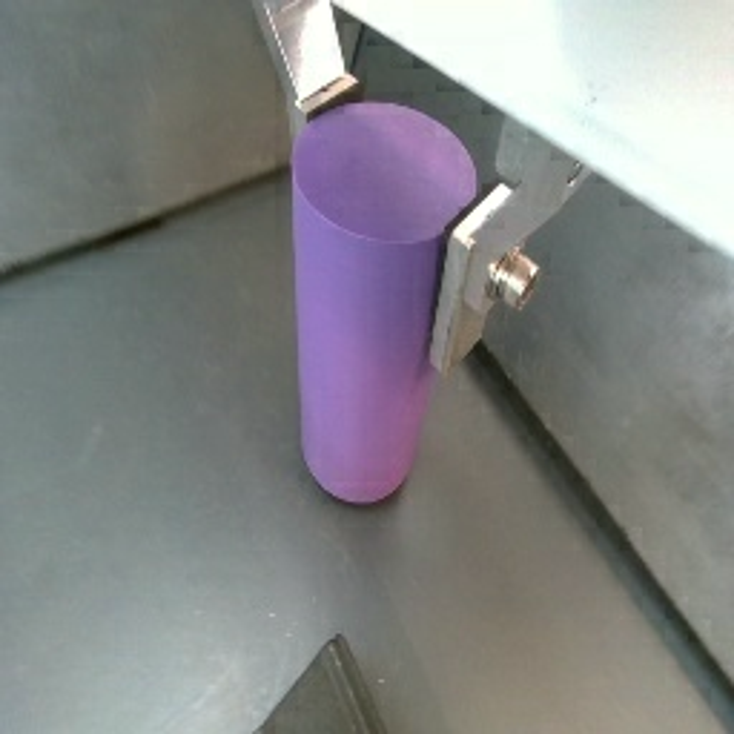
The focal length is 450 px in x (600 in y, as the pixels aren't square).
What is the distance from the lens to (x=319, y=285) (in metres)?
0.132

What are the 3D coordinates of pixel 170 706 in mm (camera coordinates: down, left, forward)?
(87, 65, 153)

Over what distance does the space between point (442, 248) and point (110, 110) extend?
21.2 centimetres

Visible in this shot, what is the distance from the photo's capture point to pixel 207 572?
0.175 meters

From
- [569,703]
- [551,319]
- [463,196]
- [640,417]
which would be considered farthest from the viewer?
[551,319]

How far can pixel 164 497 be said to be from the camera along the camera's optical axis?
0.613ft

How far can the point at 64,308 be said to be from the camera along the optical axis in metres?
0.229

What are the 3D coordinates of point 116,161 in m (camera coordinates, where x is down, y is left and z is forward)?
(-0.086, 0.133, 0.245)

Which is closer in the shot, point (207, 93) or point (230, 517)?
point (230, 517)

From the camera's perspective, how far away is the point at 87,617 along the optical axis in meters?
0.163

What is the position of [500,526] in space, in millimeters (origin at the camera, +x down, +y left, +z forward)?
(51, -61, 194)

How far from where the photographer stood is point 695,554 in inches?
6.70

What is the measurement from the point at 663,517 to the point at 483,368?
0.300ft

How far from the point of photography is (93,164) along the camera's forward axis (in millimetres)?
240

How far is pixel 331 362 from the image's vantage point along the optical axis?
0.486 feet

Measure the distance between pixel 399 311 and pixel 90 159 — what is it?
0.204 metres

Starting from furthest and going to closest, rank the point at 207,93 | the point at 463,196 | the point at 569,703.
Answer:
the point at 207,93, the point at 569,703, the point at 463,196

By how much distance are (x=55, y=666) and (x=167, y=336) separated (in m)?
0.115

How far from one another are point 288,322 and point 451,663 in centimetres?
14.2

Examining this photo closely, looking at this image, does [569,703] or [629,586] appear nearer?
[569,703]

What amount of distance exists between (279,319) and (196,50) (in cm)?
13.0

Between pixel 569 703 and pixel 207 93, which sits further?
pixel 207 93

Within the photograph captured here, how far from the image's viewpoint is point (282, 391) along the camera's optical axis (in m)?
0.216
